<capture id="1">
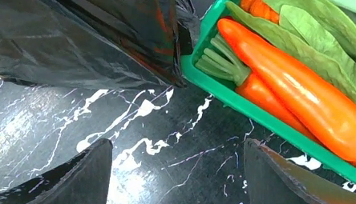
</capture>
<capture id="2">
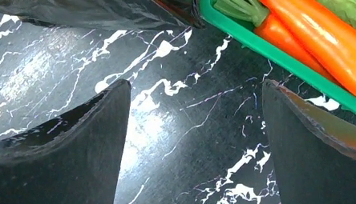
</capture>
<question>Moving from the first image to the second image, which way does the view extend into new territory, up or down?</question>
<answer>down</answer>
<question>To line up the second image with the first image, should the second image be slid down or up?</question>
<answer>down</answer>
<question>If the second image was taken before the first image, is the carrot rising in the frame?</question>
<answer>no</answer>
